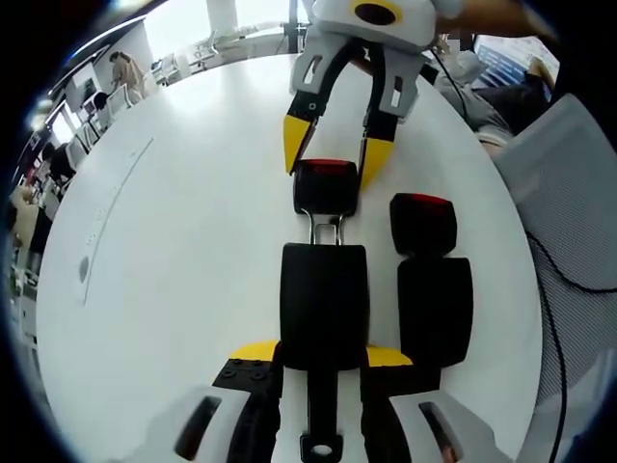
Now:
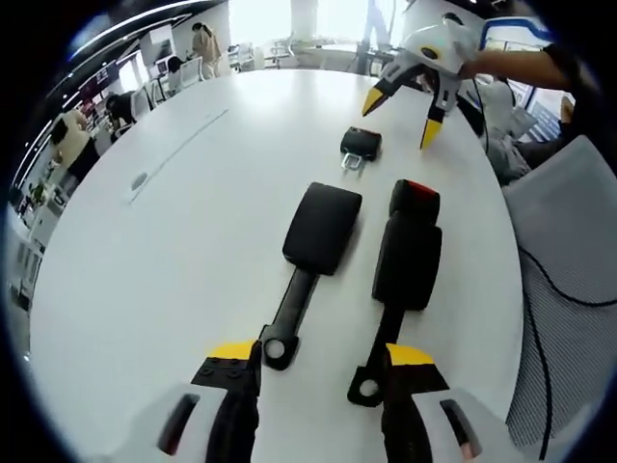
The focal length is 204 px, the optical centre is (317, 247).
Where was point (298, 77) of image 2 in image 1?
[226, 74]
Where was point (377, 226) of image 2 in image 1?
[388, 269]
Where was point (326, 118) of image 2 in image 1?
[272, 117]
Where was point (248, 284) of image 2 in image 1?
hidden
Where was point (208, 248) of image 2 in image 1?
[192, 361]
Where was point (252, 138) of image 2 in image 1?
[186, 175]
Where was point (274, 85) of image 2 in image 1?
[199, 91]
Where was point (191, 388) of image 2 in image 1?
on the gripper
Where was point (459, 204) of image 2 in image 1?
[463, 196]
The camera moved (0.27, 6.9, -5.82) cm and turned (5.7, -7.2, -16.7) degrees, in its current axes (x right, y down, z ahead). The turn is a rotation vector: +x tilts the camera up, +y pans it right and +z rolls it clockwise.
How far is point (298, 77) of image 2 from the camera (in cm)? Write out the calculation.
Same point in image 1: (226, 74)
Lens distortion: too large to triangulate
Depth: about 44.3 cm
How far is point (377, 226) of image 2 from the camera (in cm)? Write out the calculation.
Same point in image 1: (388, 269)
Lens distortion: small
With the camera's turn undone = (388, 269) rotated by (-5.7, 7.2, 16.7) degrees = (406, 316)
Shift in y = 316 - 226 = 90 px
Pixels from centre = 316 - 247 = 69 px
Depth = (focal length * move down - pixels from centre * move ahead) / shift = (204 * 6.9 - 69 * (-5.82)) / 90 = (1407.6 - (-401.58)) / 90 = 1809.18 / 90 = 20.1 cm
